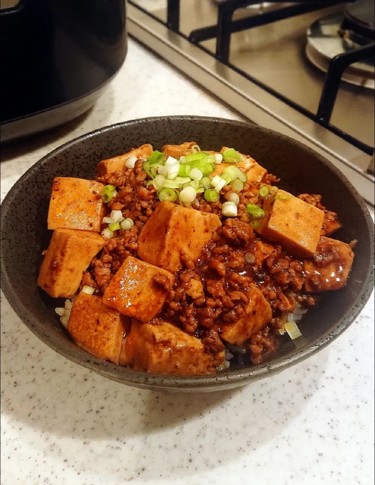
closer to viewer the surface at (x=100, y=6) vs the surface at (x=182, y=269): the surface at (x=182, y=269)
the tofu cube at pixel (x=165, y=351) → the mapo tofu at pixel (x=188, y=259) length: 4.6 cm
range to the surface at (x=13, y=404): 27.7 cm
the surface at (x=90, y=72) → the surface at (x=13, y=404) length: 19.3 cm
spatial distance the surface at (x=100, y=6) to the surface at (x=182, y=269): 16.5 cm
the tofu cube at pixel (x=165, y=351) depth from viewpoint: 23.6 cm
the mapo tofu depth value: 26.4 cm
